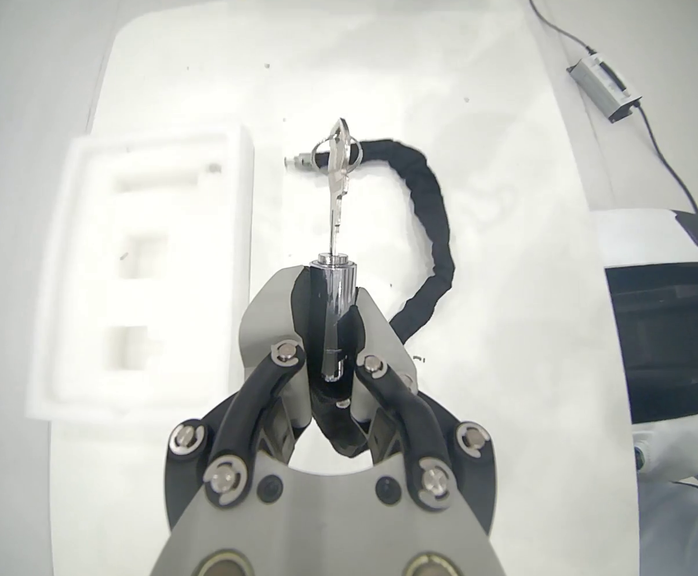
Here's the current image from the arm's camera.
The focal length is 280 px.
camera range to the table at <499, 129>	0.336 meters.
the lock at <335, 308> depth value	0.110 meters.
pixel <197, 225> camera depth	0.268 meters.
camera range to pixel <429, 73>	0.352 meters.
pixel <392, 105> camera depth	0.341 meters.
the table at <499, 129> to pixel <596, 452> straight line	0.362 meters.
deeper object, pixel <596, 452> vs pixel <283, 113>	Pixel <283, 113>.
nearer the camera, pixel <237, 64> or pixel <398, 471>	Pixel <398, 471>.
